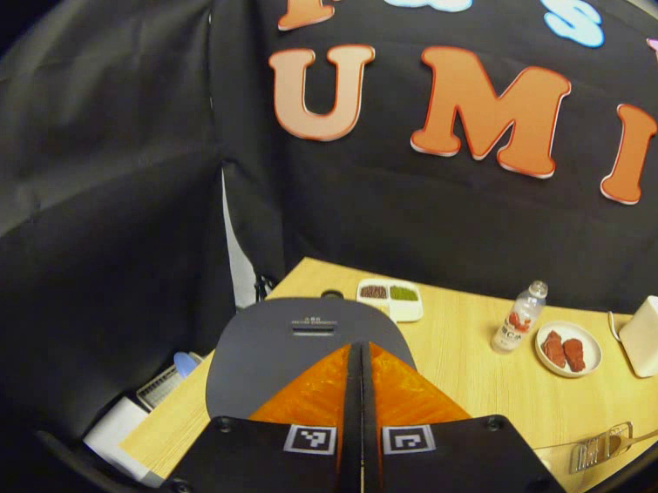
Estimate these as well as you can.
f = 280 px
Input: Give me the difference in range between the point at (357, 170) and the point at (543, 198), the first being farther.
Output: Approx. 20.2 centimeters
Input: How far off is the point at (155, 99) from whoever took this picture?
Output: Approx. 58.4 centimeters
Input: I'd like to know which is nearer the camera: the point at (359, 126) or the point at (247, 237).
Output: The point at (359, 126)
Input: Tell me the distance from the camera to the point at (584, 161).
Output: Approx. 42.2 centimeters
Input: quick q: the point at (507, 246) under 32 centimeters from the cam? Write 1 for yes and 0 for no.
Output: 0
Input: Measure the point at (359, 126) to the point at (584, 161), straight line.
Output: Approx. 58.8 centimeters
